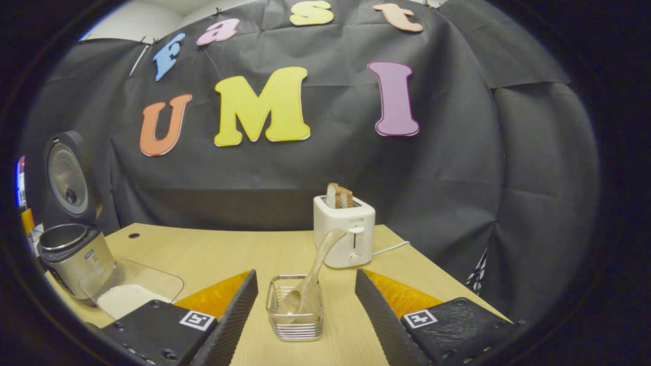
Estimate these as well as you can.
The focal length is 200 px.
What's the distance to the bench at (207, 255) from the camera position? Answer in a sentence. The bench at (207, 255) is at a depth of 47.1 cm.
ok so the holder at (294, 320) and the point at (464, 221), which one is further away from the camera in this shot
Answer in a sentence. Between the holder at (294, 320) and the point at (464, 221), the greater distance from the camera belongs to the point at (464, 221).
